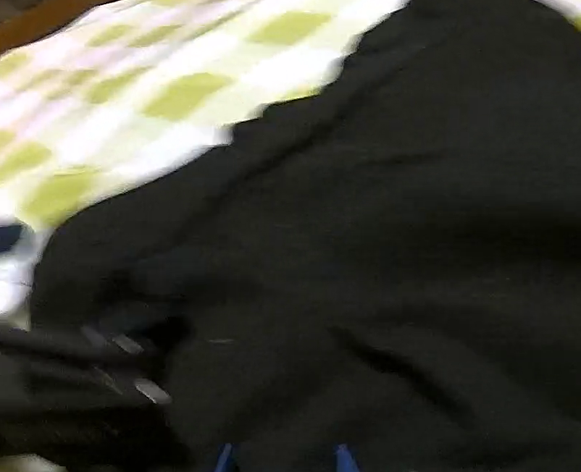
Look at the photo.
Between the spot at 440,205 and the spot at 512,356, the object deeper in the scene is the spot at 440,205.
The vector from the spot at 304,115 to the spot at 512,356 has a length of 14 cm.
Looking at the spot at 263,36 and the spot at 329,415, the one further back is the spot at 263,36.
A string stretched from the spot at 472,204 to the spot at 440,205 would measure 1 cm.
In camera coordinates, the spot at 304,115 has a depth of 24 cm.
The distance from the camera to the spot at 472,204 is 16 cm.
